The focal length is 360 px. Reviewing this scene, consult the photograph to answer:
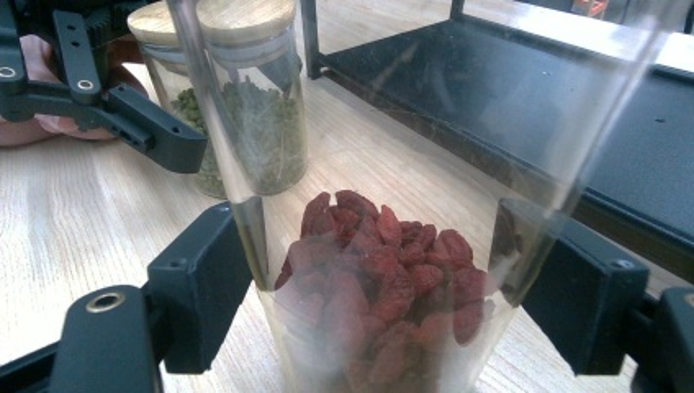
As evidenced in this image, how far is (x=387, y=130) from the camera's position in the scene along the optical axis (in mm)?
44

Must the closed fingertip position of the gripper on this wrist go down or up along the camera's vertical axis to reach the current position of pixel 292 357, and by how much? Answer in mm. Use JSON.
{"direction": "down", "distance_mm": 29}

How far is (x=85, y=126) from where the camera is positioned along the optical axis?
5.50 inches

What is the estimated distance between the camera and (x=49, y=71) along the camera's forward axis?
0.511 feet

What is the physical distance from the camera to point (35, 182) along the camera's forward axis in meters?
0.205

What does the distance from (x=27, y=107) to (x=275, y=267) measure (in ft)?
0.436

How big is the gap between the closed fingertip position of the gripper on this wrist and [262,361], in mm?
66

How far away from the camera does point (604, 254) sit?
0.215 ft

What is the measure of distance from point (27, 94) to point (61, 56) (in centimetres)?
2.3

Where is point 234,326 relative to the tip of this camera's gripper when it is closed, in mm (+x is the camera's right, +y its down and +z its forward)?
(-51, 43, 23)

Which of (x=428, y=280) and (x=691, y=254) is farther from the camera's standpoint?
(x=691, y=254)

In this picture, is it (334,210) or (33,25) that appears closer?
(334,210)

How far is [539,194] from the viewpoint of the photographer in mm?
48

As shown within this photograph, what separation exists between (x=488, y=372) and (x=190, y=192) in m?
0.166

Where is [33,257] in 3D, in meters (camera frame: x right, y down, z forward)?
(-0.144, 0.028, 0.162)

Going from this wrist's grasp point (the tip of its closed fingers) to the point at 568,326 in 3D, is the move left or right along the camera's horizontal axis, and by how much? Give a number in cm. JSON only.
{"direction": "right", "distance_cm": 3.6}

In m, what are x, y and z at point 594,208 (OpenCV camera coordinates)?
(0.109, 0.006, 0.156)

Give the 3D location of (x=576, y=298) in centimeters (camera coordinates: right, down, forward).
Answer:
(4.5, 2.0, 6.9)

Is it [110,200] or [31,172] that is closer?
[110,200]

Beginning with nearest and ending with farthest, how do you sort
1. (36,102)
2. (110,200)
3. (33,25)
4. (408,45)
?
(408,45) < (36,102) < (33,25) < (110,200)

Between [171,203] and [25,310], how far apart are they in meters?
0.072

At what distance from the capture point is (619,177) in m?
0.174

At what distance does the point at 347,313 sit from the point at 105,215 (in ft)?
0.577

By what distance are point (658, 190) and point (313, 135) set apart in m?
0.193

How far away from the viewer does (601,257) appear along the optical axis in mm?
64

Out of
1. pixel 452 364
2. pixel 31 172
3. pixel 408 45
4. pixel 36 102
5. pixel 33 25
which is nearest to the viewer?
pixel 408 45

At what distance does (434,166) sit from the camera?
4.6 centimetres
